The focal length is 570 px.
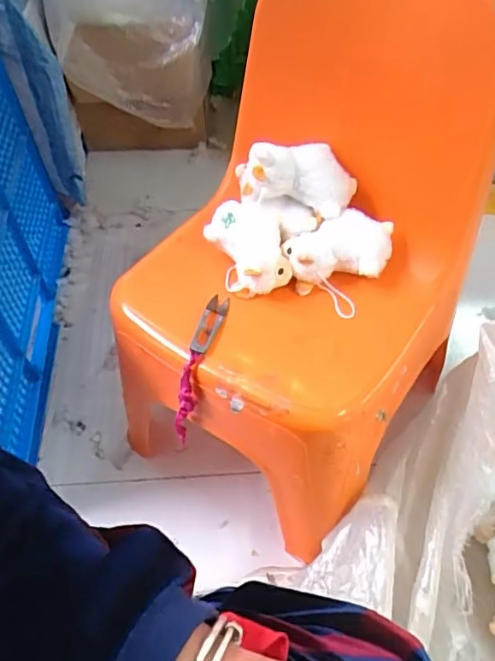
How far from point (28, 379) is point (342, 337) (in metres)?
0.52

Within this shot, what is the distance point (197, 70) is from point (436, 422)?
2.612 ft

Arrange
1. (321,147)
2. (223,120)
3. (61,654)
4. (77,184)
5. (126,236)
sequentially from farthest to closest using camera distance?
(223,120) → (126,236) → (77,184) → (321,147) → (61,654)

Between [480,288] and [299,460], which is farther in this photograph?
[480,288]

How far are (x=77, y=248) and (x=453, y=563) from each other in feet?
2.80

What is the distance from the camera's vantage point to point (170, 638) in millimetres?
263

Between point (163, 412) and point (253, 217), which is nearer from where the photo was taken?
point (253, 217)

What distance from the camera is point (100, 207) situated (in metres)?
1.20

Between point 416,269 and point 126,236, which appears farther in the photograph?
point 126,236

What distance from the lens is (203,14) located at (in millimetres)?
1033

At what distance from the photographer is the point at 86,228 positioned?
44.92 inches

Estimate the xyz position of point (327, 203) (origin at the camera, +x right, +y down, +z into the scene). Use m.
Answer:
(0.093, -0.146, 0.659)

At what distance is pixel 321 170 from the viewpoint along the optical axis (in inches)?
24.91

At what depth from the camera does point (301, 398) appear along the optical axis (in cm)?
55.3

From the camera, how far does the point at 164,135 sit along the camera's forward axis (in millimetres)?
1203

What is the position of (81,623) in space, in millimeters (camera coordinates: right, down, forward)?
(-80, 141, 270)

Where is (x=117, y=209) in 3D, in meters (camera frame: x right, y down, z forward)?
(-0.274, -0.255, 1.205)

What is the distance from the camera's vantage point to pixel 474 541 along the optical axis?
0.76 meters

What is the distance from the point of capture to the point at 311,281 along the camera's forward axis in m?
0.66

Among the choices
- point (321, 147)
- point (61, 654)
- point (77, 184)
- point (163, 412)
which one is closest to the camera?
point (61, 654)

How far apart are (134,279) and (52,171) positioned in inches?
18.48

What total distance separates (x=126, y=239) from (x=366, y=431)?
2.417 feet

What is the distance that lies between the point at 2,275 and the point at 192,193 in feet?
1.60
